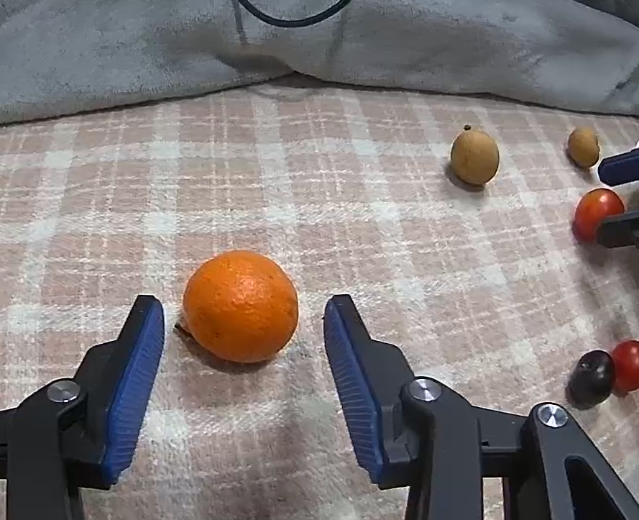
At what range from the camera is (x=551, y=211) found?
0.233 m

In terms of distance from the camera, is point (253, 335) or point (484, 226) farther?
point (484, 226)

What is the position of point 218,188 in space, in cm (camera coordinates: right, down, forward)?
(-4.1, -2.9, 17.7)

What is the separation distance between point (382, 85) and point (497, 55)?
8.3 centimetres

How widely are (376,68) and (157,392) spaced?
0.196 m

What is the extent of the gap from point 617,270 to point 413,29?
7.36 inches

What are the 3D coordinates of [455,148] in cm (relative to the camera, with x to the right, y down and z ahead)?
(6.9, -5.3, 21.0)

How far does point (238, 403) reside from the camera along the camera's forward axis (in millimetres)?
137

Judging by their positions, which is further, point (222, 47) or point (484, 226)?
point (484, 226)

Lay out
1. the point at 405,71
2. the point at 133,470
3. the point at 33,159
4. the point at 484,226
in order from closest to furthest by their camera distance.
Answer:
the point at 133,470 < the point at 33,159 < the point at 484,226 < the point at 405,71

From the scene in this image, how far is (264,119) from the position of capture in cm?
20.5

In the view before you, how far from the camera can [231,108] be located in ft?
0.663

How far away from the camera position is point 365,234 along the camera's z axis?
18.7cm

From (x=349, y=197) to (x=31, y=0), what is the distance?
176mm

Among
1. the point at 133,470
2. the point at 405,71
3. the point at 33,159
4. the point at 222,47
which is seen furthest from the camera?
the point at 405,71

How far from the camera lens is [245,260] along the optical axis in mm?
130

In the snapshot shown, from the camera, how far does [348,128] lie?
217 mm

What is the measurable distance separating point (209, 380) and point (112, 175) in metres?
0.093

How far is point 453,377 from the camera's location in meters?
0.164

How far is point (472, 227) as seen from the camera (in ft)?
0.680

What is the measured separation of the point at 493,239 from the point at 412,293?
0.061 metres

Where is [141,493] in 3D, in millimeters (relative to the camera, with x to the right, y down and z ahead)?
(-49, 73, 113)

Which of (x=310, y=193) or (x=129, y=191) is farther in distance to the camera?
(x=310, y=193)
